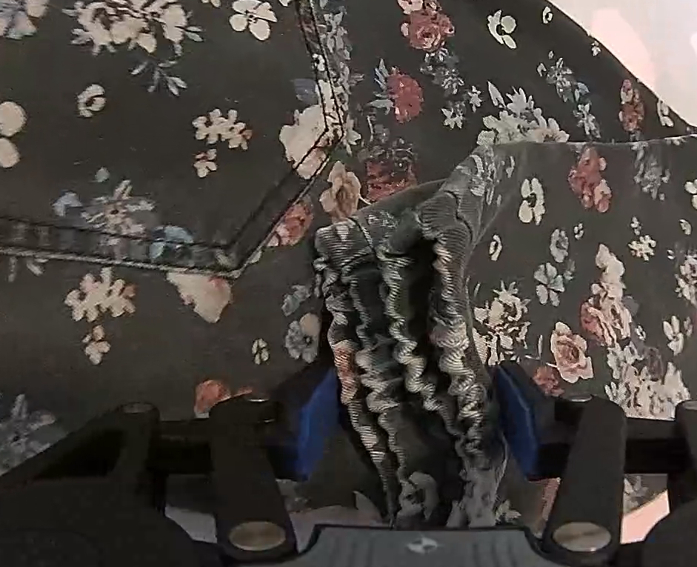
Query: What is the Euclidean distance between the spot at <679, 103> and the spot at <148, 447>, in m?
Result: 0.35 metres
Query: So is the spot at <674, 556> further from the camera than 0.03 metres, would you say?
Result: yes
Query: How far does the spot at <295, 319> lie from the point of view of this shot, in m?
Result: 0.14 metres
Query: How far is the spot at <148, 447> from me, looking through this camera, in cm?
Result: 9 centimetres
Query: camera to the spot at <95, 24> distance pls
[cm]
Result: 12 centimetres
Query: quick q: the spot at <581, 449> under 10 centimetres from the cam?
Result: yes
